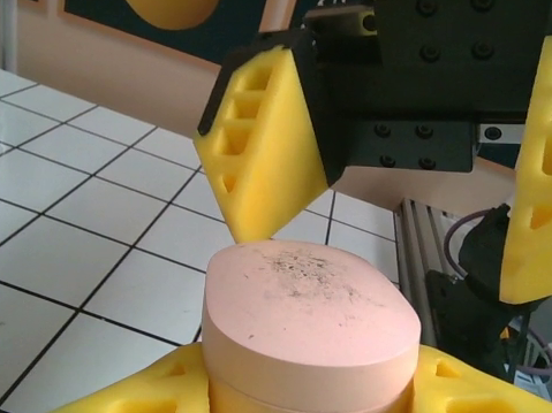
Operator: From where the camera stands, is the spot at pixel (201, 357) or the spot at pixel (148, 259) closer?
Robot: the spot at pixel (201, 357)
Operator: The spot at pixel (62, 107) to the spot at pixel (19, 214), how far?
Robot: around 279 mm
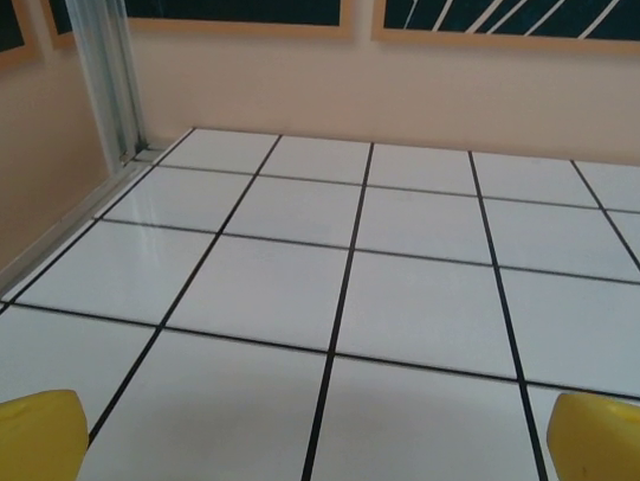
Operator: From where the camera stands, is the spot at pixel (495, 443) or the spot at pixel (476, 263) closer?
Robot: the spot at pixel (495, 443)
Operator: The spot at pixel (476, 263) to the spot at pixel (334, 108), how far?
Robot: around 245 mm
